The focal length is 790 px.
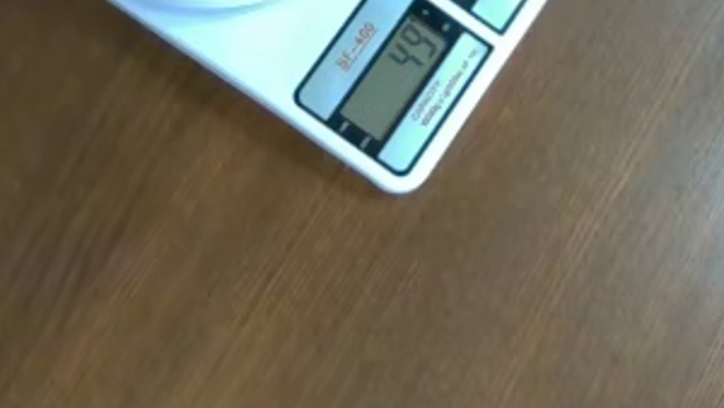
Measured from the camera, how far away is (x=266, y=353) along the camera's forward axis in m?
0.32

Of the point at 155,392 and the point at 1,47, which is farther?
the point at 1,47

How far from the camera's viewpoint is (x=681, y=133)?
1.095ft

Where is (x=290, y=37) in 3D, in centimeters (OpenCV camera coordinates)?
(-2.9, -6.7, 31.2)

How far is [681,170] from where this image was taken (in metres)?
0.33

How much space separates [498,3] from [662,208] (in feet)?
0.36

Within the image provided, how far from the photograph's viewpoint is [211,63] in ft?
1.02

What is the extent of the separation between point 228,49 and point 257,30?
1.4cm

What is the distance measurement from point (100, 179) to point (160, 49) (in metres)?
0.06

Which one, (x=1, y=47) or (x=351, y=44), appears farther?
(x=1, y=47)

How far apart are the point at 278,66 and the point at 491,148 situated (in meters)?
0.10

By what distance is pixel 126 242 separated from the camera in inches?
12.71

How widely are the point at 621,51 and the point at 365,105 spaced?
0.12 meters

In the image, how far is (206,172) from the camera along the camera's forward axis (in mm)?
328

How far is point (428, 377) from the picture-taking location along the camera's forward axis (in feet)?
1.04

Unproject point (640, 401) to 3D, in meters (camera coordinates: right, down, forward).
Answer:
(0.111, 0.078, 0.317)

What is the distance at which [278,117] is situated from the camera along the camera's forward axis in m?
0.31

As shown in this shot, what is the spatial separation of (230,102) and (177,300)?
0.09m

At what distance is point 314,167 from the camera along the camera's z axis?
32.9cm

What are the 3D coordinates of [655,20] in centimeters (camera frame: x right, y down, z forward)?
(13.0, -8.1, 34.1)
